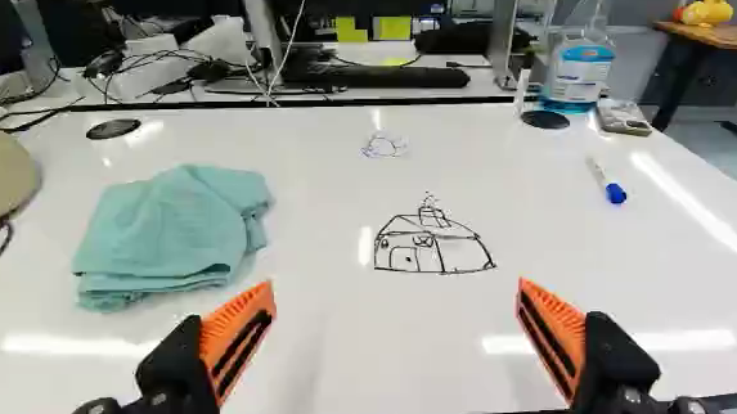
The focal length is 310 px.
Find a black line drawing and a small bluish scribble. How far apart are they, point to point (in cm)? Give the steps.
Black line drawing: pixel (432, 246), depth ≈ 33.7 cm
Small bluish scribble: pixel (385, 145), depth ≈ 52.1 cm
Gap across the image ≈ 16.6 cm
Depth gap = 52.1 − 33.7 = 18.4 cm
Distance = √(gap across the image² + depth gap²) = √(16.6² + 18.4²) = 24.8 cm
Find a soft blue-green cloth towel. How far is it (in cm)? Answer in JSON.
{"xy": [174, 238], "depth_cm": 29.0}
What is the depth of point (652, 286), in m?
0.293
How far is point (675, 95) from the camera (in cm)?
221.2
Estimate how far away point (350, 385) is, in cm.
22.6
